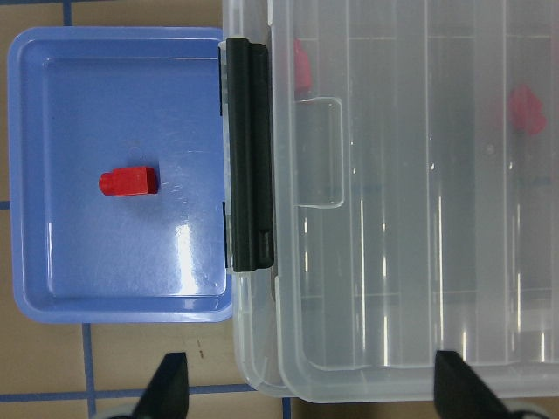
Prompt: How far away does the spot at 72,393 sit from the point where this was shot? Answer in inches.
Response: 19.3 inches.

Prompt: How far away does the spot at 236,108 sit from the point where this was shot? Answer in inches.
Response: 12.1 inches.

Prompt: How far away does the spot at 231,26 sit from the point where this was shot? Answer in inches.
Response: 12.2 inches.

